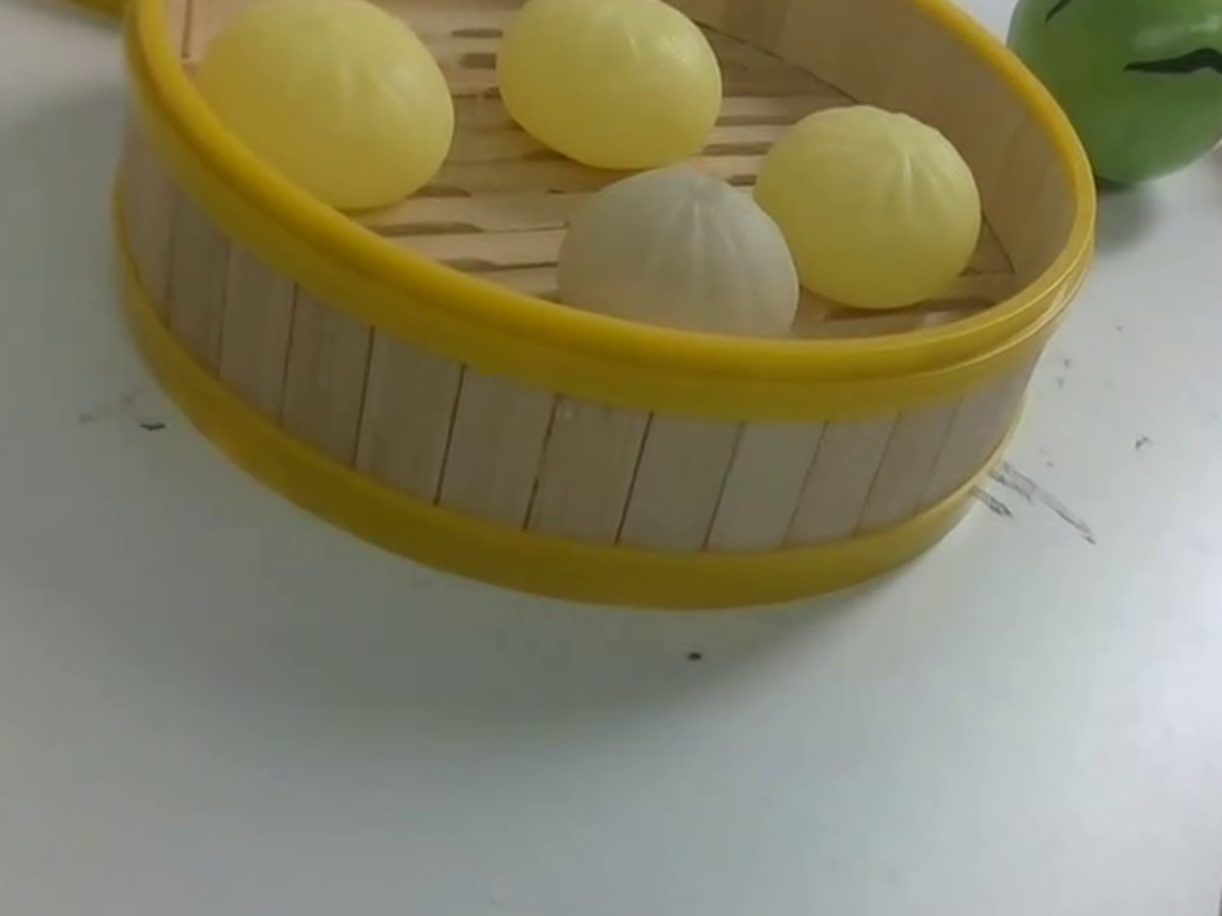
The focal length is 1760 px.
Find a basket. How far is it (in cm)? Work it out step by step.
Pixel: (597, 458)
Opposite edges: (133, 108), (1041, 350)
Size in pixels = √((1041 − 133)² + (350 − 108)²) = 940 px
Actual size ≈ 18.8 cm
Distance from the camera = focal length × actual size / size in pixels = 1760 × 18.8 / 940 = 35.2 cm
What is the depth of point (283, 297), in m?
0.330
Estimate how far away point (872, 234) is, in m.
0.397
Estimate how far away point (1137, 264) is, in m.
0.529
